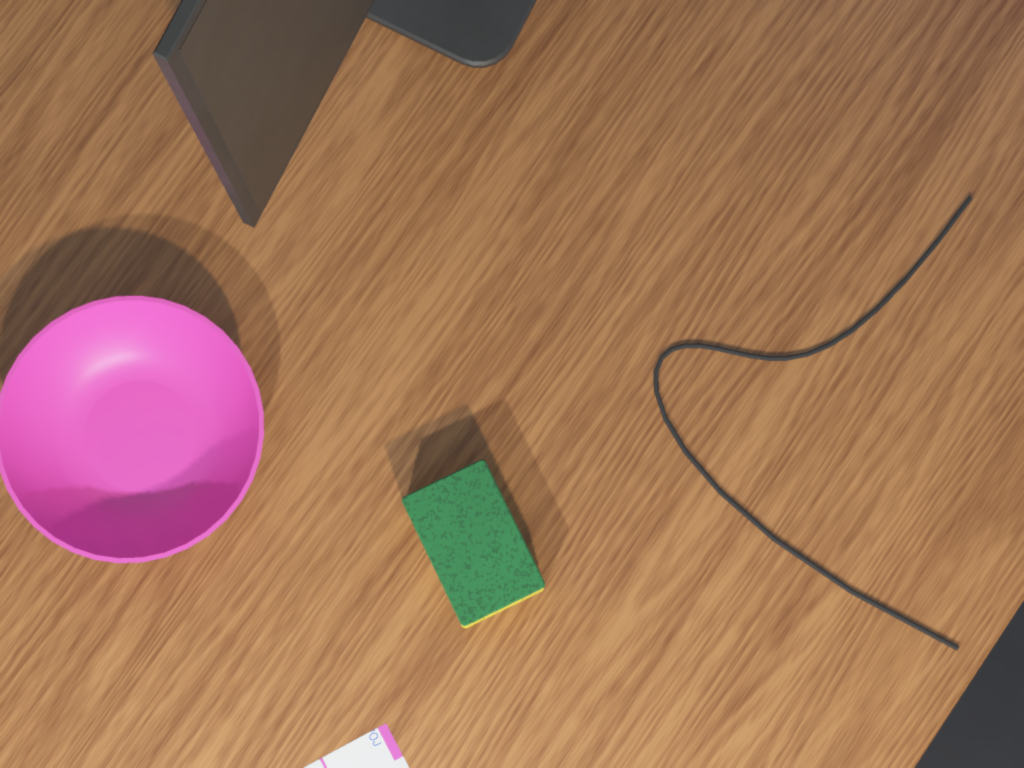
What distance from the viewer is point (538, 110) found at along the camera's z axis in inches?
57.28

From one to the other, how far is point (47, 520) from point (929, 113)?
0.65 metres

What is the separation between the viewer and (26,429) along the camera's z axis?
1.40m

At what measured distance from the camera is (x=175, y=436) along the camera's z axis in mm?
1417

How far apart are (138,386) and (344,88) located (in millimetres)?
246

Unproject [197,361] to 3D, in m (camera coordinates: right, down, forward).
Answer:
(-0.208, -0.015, 1.412)

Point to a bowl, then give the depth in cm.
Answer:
(129,429), 141.7 cm

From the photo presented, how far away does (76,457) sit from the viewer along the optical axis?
1414 mm

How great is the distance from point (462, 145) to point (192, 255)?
19.7 centimetres

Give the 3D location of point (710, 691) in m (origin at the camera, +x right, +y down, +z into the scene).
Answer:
(0.130, 0.201, 1.397)

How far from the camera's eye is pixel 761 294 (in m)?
1.44

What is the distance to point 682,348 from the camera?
1428 millimetres

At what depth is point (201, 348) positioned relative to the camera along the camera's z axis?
1405mm

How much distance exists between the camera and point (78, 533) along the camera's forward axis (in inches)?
54.36

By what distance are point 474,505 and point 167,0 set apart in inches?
16.19
